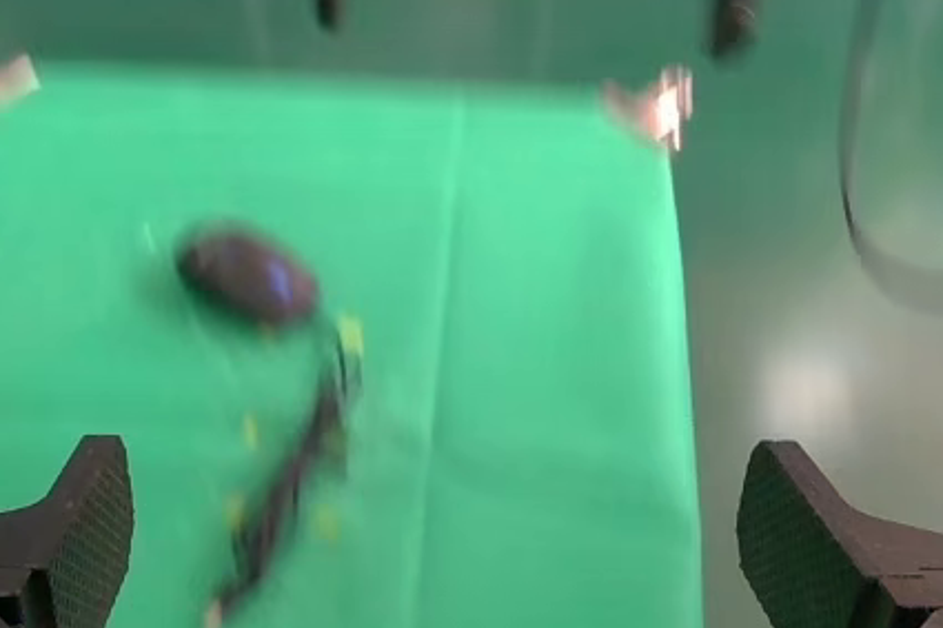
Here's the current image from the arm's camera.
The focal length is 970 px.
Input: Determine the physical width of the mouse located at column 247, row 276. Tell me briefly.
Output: The width of the mouse located at column 247, row 276 is 5.7 centimetres.
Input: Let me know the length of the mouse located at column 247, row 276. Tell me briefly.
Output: Lengthwise, the mouse located at column 247, row 276 comes in at around 10.1 centimetres.
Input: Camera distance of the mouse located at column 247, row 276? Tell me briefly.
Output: The distance from the camera to the mouse located at column 247, row 276 is 62.6 centimetres.
